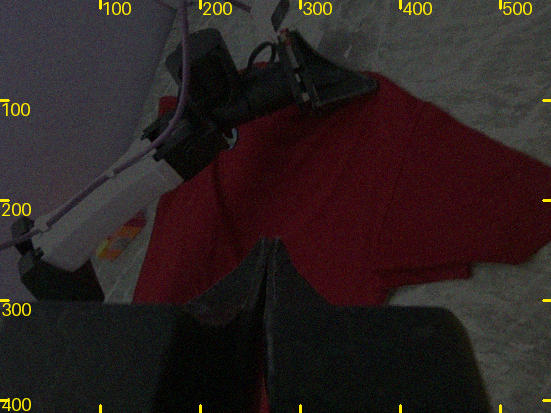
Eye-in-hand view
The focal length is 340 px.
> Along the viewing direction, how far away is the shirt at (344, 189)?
427 millimeters
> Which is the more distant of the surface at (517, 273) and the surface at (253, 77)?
The surface at (253, 77)
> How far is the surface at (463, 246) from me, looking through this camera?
334 millimeters
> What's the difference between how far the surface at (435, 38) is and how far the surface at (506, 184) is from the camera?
70 millimeters
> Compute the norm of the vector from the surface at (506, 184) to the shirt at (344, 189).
173 millimeters
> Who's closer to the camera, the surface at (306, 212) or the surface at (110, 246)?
The surface at (306, 212)
